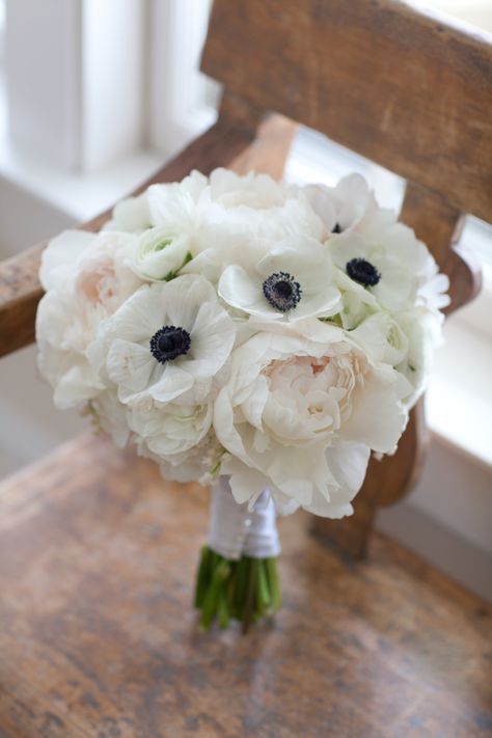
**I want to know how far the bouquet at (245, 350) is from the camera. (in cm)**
86.3 cm

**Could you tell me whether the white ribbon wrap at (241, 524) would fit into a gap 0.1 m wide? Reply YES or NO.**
YES

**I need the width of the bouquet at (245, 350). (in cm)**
25.7 cm

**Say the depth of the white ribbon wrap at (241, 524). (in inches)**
40.9 in

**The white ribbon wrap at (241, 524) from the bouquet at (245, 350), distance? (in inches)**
8.3 in

